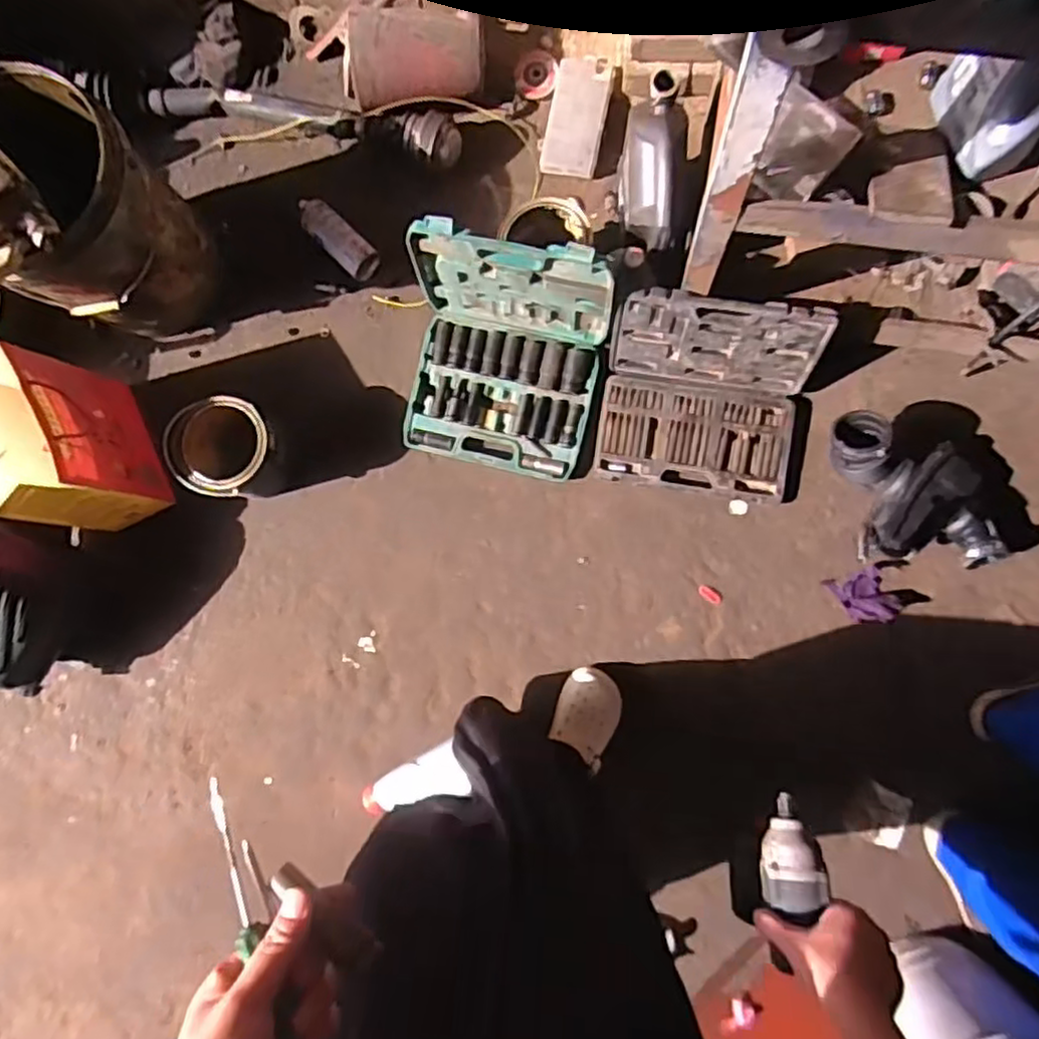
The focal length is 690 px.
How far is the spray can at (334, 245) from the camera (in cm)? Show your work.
Edge pixels: (299, 200), (375, 275)
Actual size ≈ 20.1 cm
Size in the image = √((375 − 299)² + (275 − 200)²) = 107 px
Depth = focal length × actual size ÷ size in the image = 690 × 20.1 ÷ 107 = 129.6 cm
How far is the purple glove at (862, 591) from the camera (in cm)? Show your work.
Edge pixels: (862, 568), (890, 621)
Actual size ≈ 10.3 cm
Size in the image = √((890 − 862)² + (621 − 568)²) = 60 px
Depth = focal length × actual size ÷ size in the image = 690 × 10.3 ÷ 60 = 118.5 cm
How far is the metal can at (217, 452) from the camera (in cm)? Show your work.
Edge pixels: (161, 446), (273, 446)
Actual size ≈ 19.7 cm
Size in the image = 273 − 161 = 112 px
Depth = focal length × actual size ÷ size in the image = 690 × 19.7 ÷ 112 = 121.4 cm
